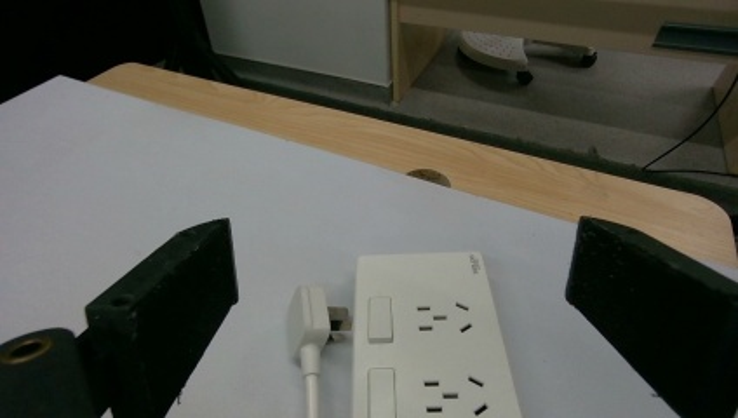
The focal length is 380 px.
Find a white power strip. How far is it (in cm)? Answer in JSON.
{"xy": [432, 368], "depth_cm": 20.5}
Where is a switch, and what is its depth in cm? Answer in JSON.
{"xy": [380, 303], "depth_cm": 23.2}
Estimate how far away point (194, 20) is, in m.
1.38
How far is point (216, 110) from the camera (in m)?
0.49
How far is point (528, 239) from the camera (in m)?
0.29
